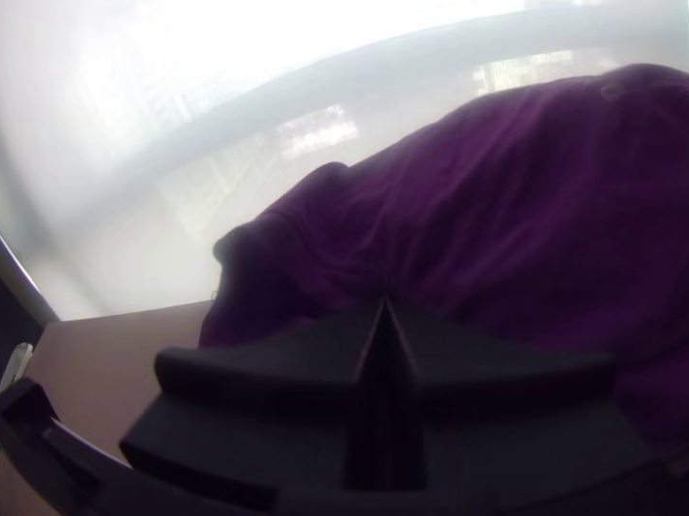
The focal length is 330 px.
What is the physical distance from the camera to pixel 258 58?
327mm

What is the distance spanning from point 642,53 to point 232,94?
55.7cm

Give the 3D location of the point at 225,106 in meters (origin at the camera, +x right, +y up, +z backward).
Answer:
(-0.159, 0.188, -0.371)

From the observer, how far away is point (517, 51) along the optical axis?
0.930ft

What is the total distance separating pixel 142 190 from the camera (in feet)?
1.558

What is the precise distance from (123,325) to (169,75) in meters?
0.389

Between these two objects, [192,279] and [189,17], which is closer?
[189,17]

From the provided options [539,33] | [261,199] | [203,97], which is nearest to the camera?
[539,33]

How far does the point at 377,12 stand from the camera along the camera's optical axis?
28.1 cm

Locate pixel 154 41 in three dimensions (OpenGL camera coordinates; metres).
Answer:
(-0.266, 0.270, -0.310)

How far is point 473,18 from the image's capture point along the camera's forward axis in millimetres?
269

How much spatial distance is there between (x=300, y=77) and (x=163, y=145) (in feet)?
0.781

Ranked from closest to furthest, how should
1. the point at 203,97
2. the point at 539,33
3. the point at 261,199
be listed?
the point at 539,33
the point at 203,97
the point at 261,199

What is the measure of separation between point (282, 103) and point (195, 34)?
15.2 centimetres

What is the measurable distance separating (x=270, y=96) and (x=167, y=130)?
0.171 metres

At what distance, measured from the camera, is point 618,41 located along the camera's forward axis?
23.5 centimetres

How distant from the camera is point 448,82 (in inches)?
12.78

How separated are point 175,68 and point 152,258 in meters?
0.375

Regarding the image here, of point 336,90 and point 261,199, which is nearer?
point 336,90

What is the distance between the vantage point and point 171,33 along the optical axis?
304mm

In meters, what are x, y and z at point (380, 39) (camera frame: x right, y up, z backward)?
(0.033, 0.239, -0.302)

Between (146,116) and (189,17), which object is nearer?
(189,17)

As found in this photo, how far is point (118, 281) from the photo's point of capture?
61.3 cm
